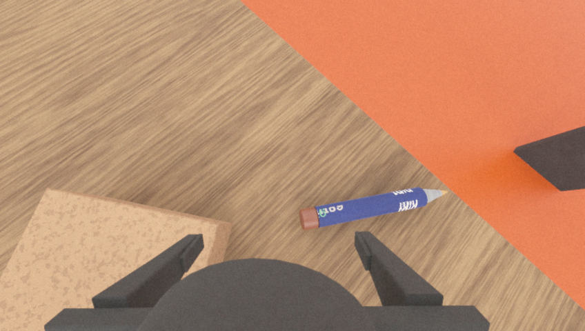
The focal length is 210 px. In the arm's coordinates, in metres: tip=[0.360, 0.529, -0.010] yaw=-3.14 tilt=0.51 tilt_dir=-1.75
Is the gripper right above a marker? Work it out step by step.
Marker: pixel (366, 207)
Spot straight below the gripper: (277, 232)
Offset right in the picture ≈ 0.069 m
Offset up in the picture ≈ 0.018 m
Picture right, in the arm's axes = (cos(yaw), sin(yaw)) = (cos(-3.14), sin(-3.14)) = (-1.000, -0.002)
Picture up, in the arm's axes = (-sin(yaw), cos(yaw)) = (0.002, -1.000)
Move = offset right × picture right + offset up × picture up = 0.069 × (-1.000, -0.002) + 0.018 × (0.002, -1.000) = (-0.069, -0.018) m
Goal = tip + move = (0.360, 0.529) + (-0.069, -0.018) = (0.291, 0.511) m
Length of the move = √((-0.069)² + (-0.018)²) = 0.071 m
Lined up (within 0.02 m)? 0.071 ≥ 0.02, so no
